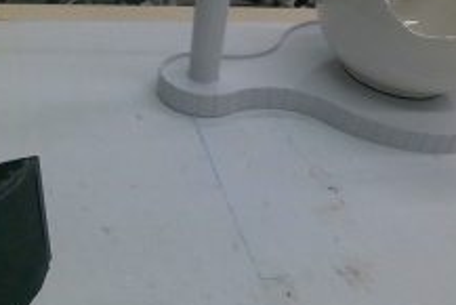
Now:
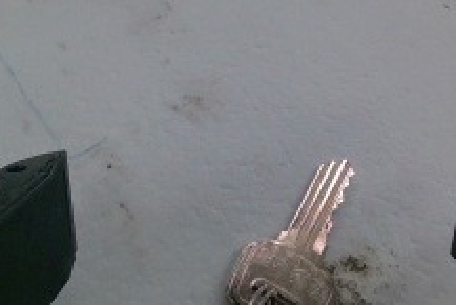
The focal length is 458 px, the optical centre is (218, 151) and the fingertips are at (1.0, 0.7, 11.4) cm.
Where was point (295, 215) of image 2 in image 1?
out of view
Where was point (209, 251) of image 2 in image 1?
out of view
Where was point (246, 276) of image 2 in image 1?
out of view
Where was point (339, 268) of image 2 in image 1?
out of view
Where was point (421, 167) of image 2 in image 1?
out of view
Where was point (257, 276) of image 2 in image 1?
out of view
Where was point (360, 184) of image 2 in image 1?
out of view
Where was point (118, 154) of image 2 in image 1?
[296, 288]
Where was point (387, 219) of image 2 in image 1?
out of view
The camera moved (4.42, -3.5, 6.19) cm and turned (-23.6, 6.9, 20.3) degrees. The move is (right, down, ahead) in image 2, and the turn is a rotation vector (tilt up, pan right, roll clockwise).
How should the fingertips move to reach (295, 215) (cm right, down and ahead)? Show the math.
Match in image 1: out of view, so can't triangulate
Depth by eye ≈ 13.2 cm
Right of the camera = (x − centre x) × depth ÷ focal length = (295 − 218) × 13.2 ÷ 458 = 2.2 cm
Down from the camera = (y − centre y) × depth ÷ focal length = (215 − 151) × 13.2 ÷ 458 = 1.8 cm
Offset = (right, down, depth) − fingertips = (2.2, 1.8, 13.2) − (1.0, 0.7, 11.4) = (1.2, 1.1, 1.8) cm
Between the fingers? maybe
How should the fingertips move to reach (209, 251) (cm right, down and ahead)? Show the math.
Match in image 1: out of view, so can't triangulate
Depth by eye ≈ 12.8 cm
Right of the camera = (x − centre x) × depth ÷ focal length = (209 − 218) × 12.8 ÷ 458 = -0.3 cm
Down from the camera = (y − centre y) × depth ÷ focal length = (251 − 151) × 12.8 ÷ 458 = 2.8 cm
Offset = (right, down, depth) − fingertips = (-0.3, 2.8, 12.8) − (1.0, 0.7, 11.4) = (-1.3, 2.1, 1.4) cm
Between the fingers? no
